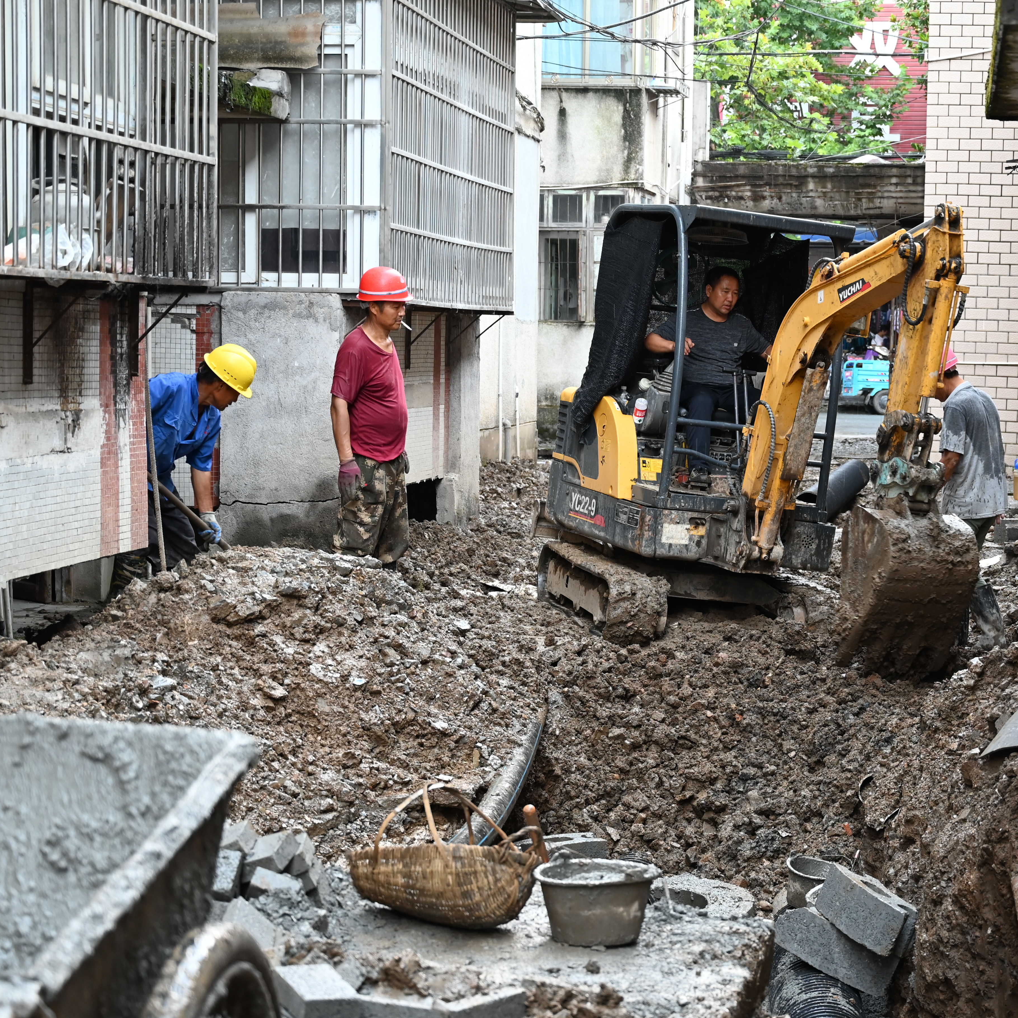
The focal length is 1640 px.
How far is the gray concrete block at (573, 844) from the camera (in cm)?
620.3
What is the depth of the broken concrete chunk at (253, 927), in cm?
456.6
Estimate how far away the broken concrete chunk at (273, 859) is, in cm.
528.1
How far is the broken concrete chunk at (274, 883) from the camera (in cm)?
511.3
